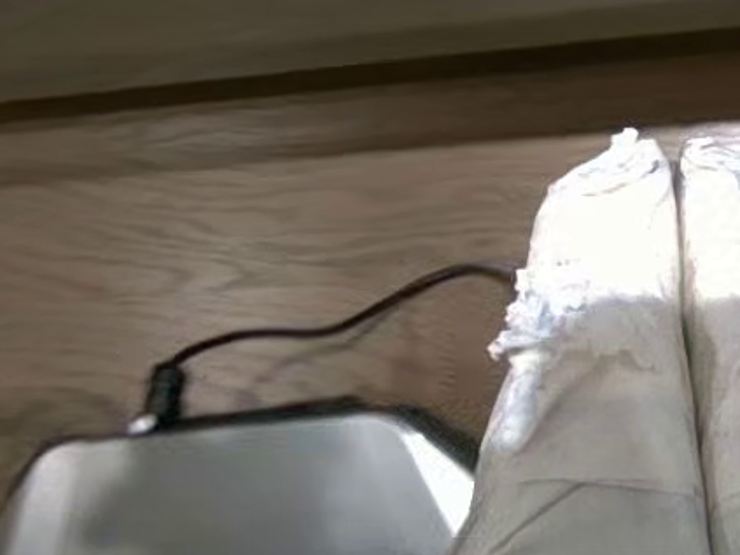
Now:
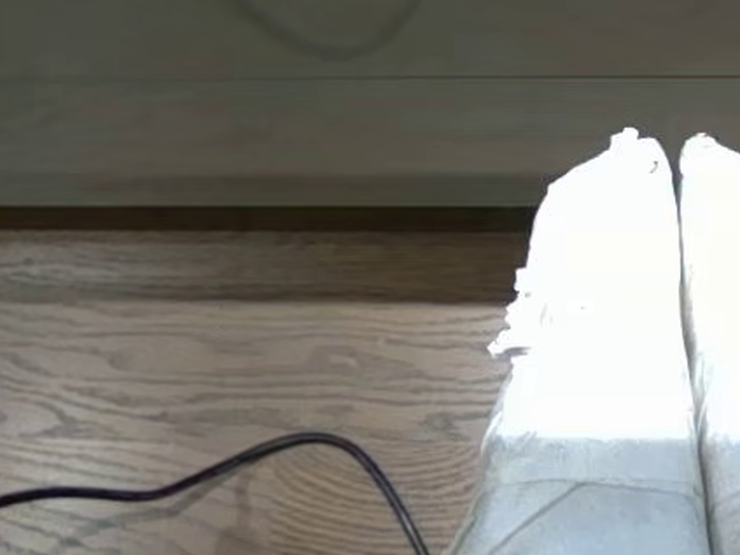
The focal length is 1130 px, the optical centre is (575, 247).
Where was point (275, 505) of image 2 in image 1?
[437, 332]
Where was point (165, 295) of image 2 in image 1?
[317, 151]
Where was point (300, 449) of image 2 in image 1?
[454, 281]
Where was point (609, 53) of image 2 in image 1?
out of view
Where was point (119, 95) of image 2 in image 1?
out of view
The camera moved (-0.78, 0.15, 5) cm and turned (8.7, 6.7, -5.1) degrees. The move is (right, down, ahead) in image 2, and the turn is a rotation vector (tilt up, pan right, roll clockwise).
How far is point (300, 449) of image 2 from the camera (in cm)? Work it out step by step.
Match in image 1: (454, 281)
Lens distortion: small
Without the rotation = (454, 281) rotated by (-8.7, -6.7, 5.1) degrees = (304, 440)
Shift in y = 440 - 449 = -9 px, too small to triangulate
Depth ≈ 84.9 cm
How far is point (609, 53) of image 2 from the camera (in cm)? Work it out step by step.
Match in image 1: out of view, so can't triangulate
Depth ≈ 51.4 cm
